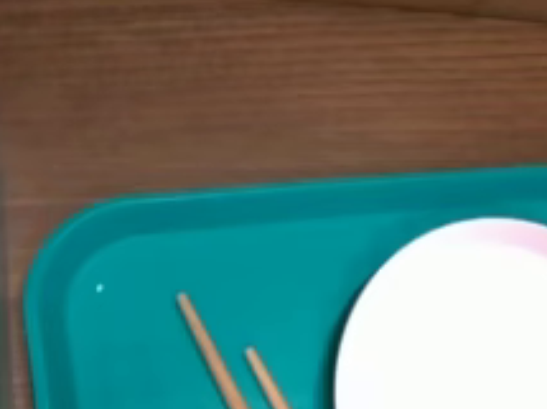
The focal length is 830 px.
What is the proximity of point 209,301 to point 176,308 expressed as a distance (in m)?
0.015

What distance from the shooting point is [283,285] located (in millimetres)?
393

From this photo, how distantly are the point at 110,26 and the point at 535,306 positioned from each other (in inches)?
9.87

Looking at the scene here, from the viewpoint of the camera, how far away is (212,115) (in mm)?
430

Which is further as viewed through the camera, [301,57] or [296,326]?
[301,57]

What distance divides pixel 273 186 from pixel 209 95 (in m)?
0.065

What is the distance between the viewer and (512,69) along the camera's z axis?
0.477 meters

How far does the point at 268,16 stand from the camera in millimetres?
460

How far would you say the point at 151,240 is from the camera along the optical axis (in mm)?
392

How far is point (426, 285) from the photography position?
1.296 ft

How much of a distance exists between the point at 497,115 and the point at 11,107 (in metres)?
0.244

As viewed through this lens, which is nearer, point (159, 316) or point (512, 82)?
point (159, 316)

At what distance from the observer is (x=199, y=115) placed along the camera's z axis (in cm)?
42.8

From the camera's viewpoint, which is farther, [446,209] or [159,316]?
[446,209]

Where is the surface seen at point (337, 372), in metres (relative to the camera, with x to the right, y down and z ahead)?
(0.027, 0.072, 0.357)

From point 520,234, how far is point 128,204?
0.187 metres

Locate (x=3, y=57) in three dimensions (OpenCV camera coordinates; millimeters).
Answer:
(-119, -65, 423)

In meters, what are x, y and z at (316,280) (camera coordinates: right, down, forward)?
(0.021, 0.036, 0.397)

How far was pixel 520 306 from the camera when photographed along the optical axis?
1.331 feet

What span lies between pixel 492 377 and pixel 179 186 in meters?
0.174

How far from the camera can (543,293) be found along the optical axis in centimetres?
41.1
